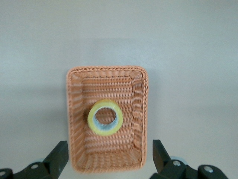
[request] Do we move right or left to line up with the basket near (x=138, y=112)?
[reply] Right!
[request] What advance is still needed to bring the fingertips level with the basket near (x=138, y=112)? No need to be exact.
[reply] Close to 0.30m.
